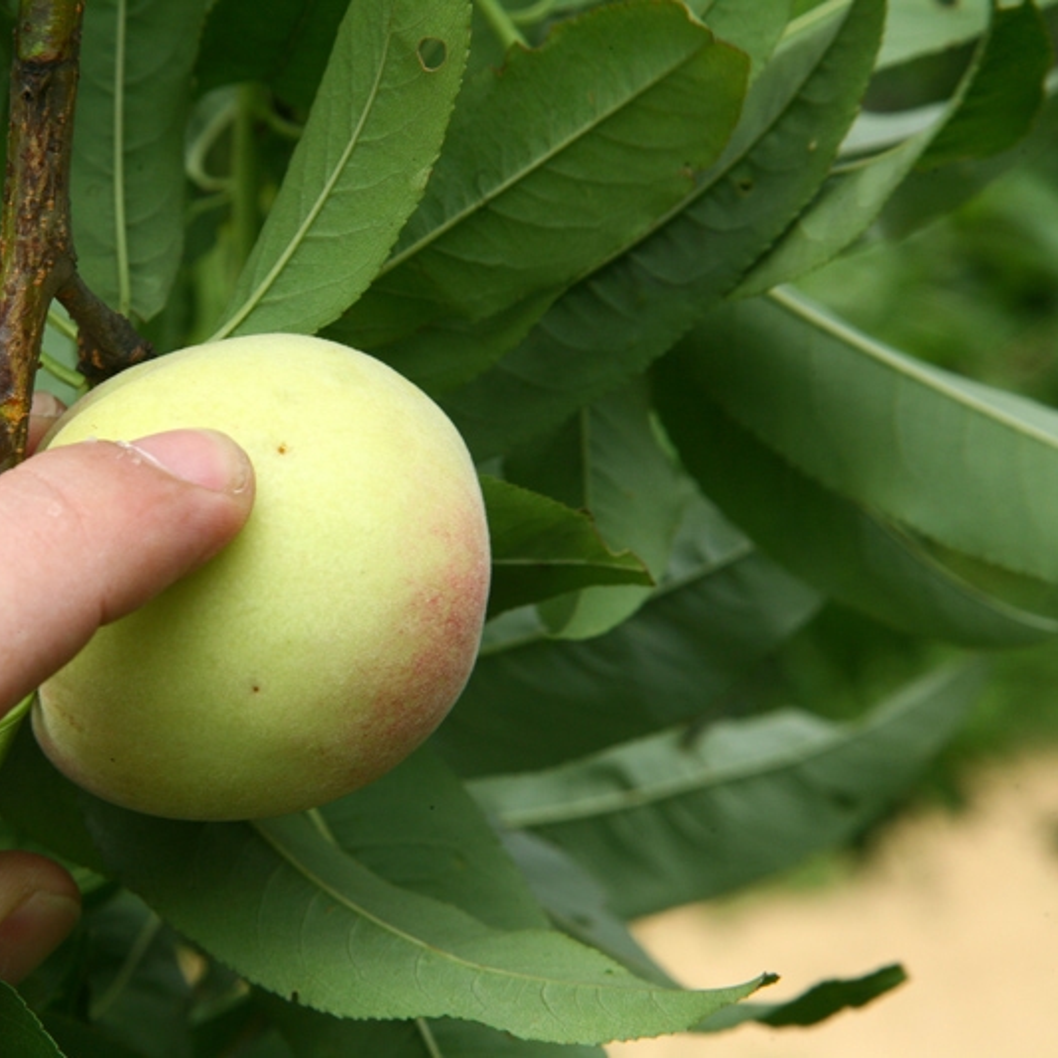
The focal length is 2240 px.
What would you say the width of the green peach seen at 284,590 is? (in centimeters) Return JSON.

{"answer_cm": 5.8}

